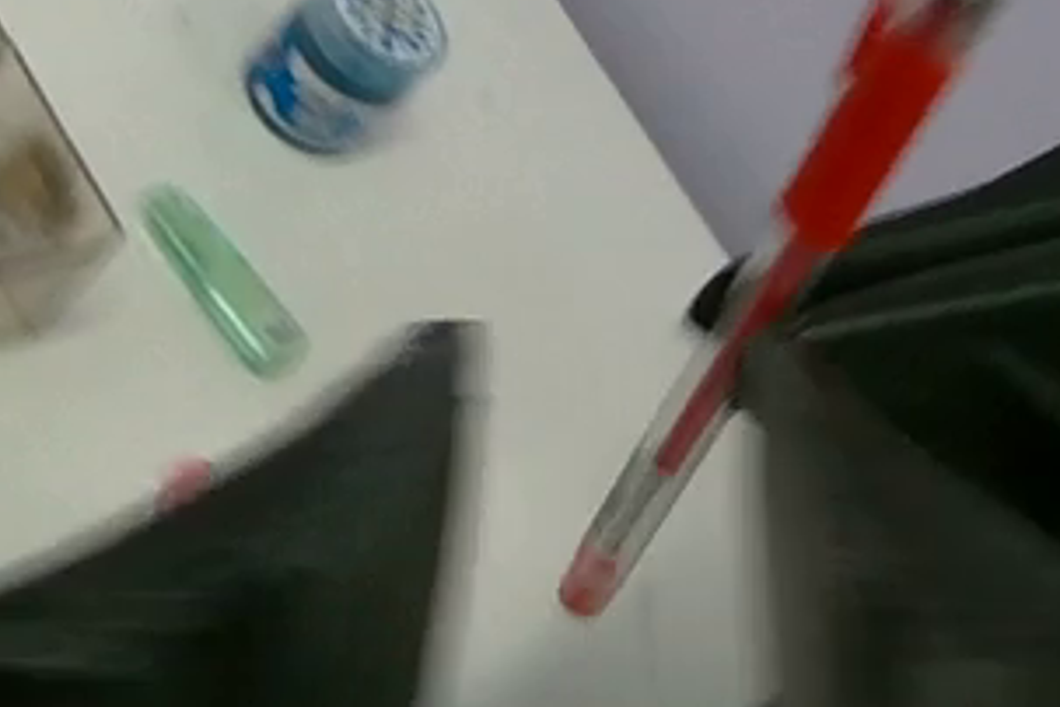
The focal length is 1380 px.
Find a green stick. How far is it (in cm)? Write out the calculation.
Position in the image: (222, 278)
Edges: (148, 190), (288, 365)
Apparent size = sqrt((288 - 148)**2 + (365 - 190)**2) = 224 px
Real size ~ 8.9 cm
Depth = focal length * real size / apparent size = 1380 * 8.9 / 224 = 54.8 cm
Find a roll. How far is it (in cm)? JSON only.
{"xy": [344, 50], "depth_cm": 58.7}
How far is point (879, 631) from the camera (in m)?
0.071
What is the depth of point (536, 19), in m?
0.834
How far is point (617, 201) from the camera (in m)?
0.779
